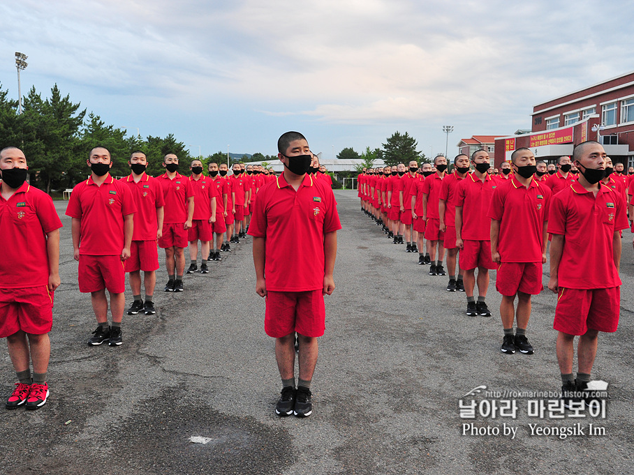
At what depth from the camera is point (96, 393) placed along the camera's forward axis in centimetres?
431

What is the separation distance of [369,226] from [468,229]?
1357 cm

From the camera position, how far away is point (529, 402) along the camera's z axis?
13.7ft

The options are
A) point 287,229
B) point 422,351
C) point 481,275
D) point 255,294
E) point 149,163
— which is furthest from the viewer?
point 149,163

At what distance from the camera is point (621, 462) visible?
3.28 meters

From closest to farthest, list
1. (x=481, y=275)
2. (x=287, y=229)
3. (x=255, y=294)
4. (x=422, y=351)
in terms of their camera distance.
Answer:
(x=287, y=229)
(x=422, y=351)
(x=481, y=275)
(x=255, y=294)

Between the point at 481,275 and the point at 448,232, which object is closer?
the point at 481,275

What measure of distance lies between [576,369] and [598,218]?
1.54 meters

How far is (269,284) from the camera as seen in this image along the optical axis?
3.88 metres

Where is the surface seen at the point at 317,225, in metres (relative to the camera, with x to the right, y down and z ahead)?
(0.00, -0.09, 3.88)

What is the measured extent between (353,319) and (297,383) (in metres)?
2.12

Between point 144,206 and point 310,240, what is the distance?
3.86m

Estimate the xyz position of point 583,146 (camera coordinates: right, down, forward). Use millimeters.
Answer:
(2208, -753, 4251)

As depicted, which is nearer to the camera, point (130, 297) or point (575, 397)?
point (575, 397)

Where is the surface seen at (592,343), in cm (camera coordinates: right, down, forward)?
(225, 87, 420)

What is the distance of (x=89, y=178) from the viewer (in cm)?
576

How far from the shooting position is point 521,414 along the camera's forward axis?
397 cm

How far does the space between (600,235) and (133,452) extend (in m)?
3.85

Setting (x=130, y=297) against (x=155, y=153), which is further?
(x=155, y=153)

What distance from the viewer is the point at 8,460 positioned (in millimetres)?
3249

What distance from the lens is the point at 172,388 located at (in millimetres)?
4423

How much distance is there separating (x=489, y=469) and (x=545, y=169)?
863cm

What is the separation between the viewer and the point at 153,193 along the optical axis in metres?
7.14
